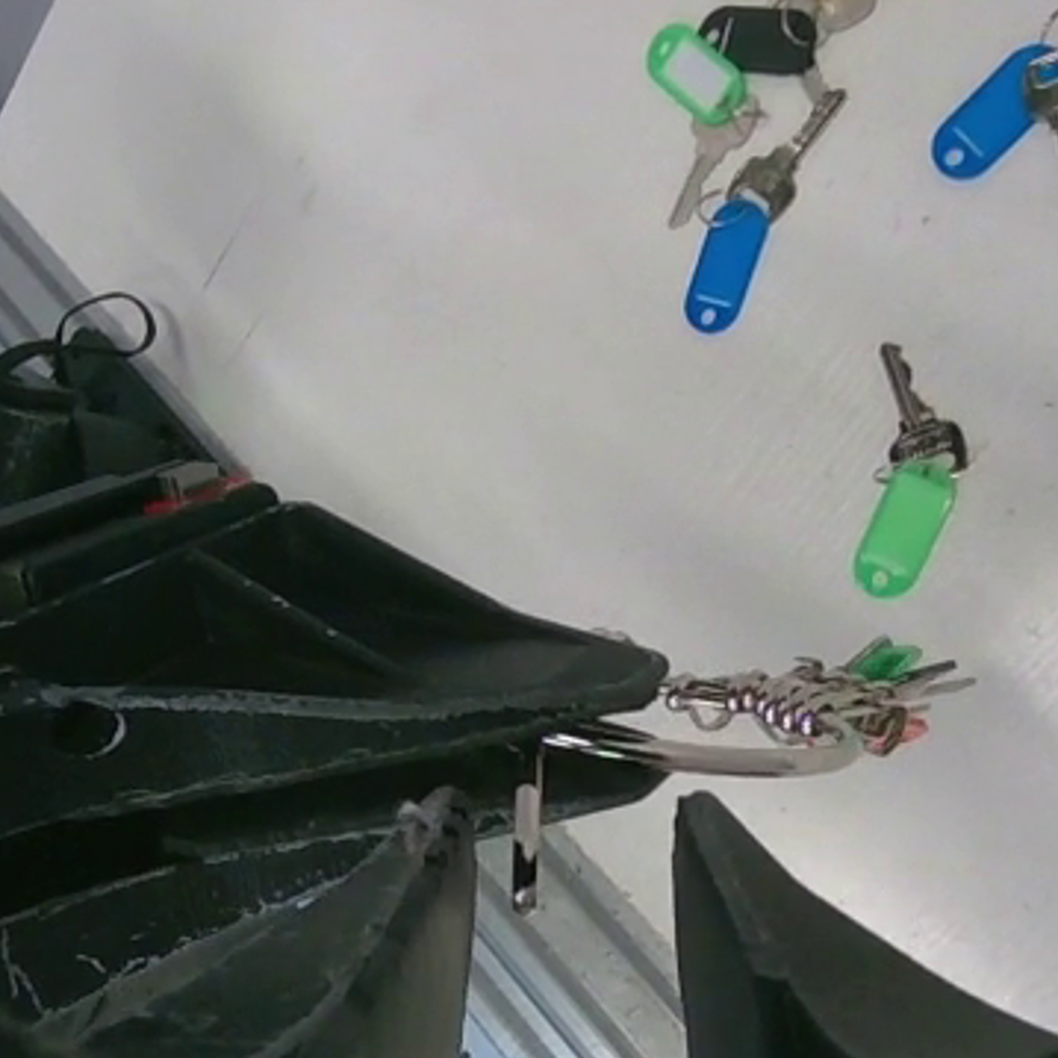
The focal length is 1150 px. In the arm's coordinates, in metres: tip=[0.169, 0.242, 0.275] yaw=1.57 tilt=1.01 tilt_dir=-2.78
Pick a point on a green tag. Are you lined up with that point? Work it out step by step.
Green tag: at (918, 502)
Going straight down, the gripper lands at: (966, 749)
Gap right in the picture ≈ -0.014 m
Gap up in the picture ≈ 0.082 m
Picture right, in the arm's axes = (cos(yaw), sin(yaw)) = (cos(1.57), sin(1.57)) = (0.001, 1.000)
Picture up, in the arm's axes = (-sin(yaw), cos(yaw)) = (-1.000, 0.001)
Move = gap right × picture right + gap up × picture up = -0.014 × (0.001, 1.000) + 0.082 × (-1.000, 0.001) = (-0.082, -0.014) m
Goal = tip + move = (0.169, 0.242) + (-0.082, -0.014) = (0.087, 0.228) m
Distance to move = √((-0.082)² + (-0.014)²) = 0.083 m
Lined up (within 0.02 m)? 0.083 ≥ 0.02, so no
